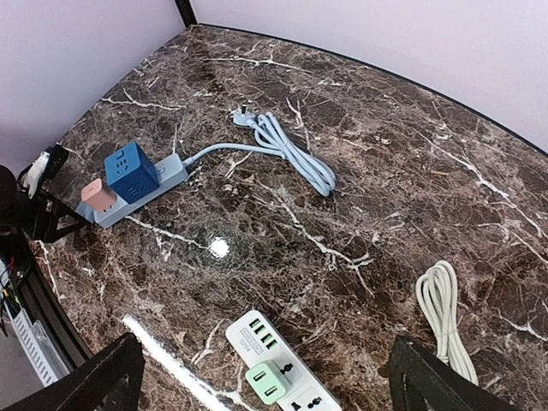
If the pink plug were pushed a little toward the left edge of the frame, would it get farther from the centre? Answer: Yes.
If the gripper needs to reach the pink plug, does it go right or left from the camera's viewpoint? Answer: Left.
